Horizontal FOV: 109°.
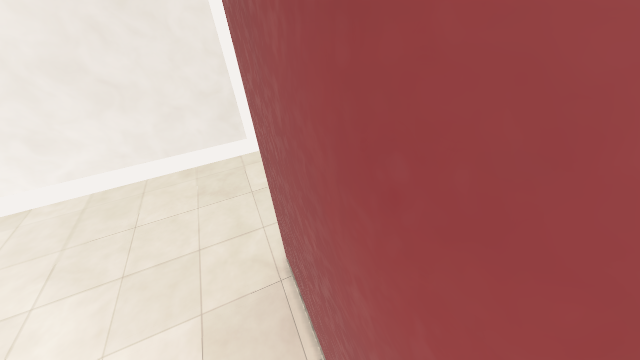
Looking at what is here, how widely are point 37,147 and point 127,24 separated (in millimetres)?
1853

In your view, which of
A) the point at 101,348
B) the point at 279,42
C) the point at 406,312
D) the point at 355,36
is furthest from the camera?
the point at 101,348

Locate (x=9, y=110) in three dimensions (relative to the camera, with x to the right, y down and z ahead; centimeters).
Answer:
(-336.6, -75.3, 249.7)

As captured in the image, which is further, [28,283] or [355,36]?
[28,283]

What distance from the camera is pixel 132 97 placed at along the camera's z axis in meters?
2.87

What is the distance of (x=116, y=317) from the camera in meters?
1.68

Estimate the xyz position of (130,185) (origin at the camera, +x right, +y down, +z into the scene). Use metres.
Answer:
(-2.412, 0.070, 2.931)

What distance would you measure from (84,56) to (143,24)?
2.347 ft

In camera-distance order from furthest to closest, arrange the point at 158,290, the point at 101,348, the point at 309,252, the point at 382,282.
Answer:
the point at 158,290 > the point at 101,348 > the point at 309,252 > the point at 382,282

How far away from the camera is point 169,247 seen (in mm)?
2141

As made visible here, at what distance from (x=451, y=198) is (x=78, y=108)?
13.099 feet

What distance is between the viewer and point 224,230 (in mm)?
2267

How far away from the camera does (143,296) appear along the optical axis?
1789mm

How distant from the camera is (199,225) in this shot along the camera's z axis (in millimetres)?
2336

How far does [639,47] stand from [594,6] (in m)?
0.02

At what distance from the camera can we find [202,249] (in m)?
2.10

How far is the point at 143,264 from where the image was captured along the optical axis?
2014mm

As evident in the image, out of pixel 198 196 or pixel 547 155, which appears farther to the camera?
pixel 198 196

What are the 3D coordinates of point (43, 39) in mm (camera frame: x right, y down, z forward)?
(-2786, -1416, 2320)

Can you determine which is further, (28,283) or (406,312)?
(28,283)

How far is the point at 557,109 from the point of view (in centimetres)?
8.7

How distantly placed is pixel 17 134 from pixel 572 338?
440.7cm

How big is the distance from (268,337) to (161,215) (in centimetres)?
179.0
